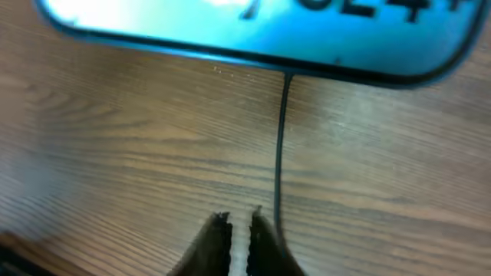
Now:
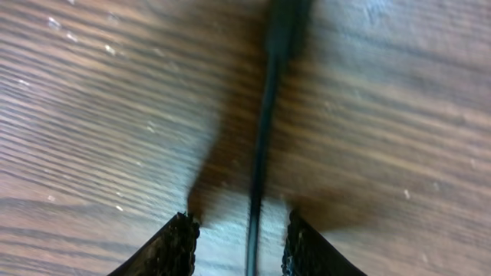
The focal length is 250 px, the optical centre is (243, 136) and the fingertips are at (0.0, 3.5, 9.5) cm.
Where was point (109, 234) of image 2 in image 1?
[213, 154]
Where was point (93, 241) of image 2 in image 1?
[204, 160]
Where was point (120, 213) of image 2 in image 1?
[220, 142]
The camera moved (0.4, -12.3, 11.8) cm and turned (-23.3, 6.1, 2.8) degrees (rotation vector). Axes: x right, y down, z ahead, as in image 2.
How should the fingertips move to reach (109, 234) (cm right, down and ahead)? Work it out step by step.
Match in image 1: (213, 154)
Lens distortion: small
Corrected for the turn = (213, 154) rotated by (23.3, -6.1, -2.8) degrees = (181, 51)
Parallax in y = 51 − 234 = -183 px
Pixels from centre = 51 − 136 = -85 px
Depth = (focal length × move down − pixels from centre × move ahead) ÷ parallax = (250 × (-12.3) − (-85) × 11.8) ÷ (-183) = (-3075 − (-1003)) ÷ (-183) = -2072 ÷ (-183) = 11.3 cm
Right of the camera = (x − centre x) × depth ÷ focal length = (109 − 243) × 11.3 ÷ 250 = -6.1 cm
Down from the camera = (y − centre y) × depth ÷ focal length = (234 − 136) × 11.3 ÷ 250 = 4.4 cm
From the fingertips = (right, down, depth) − fingertips = (-6.1, 4.4, 11.3) − (0.0, 3.5, 9.5) = (-6.1, 0.9, 1.8) cm
Would closing now pinch that exact spot? no
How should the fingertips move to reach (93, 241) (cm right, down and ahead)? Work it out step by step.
Match in image 1: (204, 160)
Lens distortion: small
Corrected for the turn = (204, 160) rotated by (23.3, -6.1, -2.8) degrees = (172, 58)
Parallax in y = 58 − 241 = -183 px
Pixels from centre = 58 − 136 = -78 px
Depth = (focal length × move down − pixels from centre × move ahead) ÷ parallax = (250 × (-12.3) − (-78) × 11.8) ÷ (-183) = (-3075 − (-920.4)) ÷ (-183) = -2154.6 ÷ (-183) = 11.8 cm
Right of the camera = (x − centre x) × depth ÷ focal length = (93 − 243) × 11.8 ÷ 250 = -7.1 cm
Down from the camera = (y − centre y) × depth ÷ focal length = (241 − 136) × 11.8 ÷ 250 = 5.0 cm
From the fingertips = (right, down, depth) − fingertips = (-7.1, 5.0, 11.8) − (0.0, 3.5, 9.5) = (-7.1, 1.5, 2.3) cm
Would closing now pinch that exact spot? no
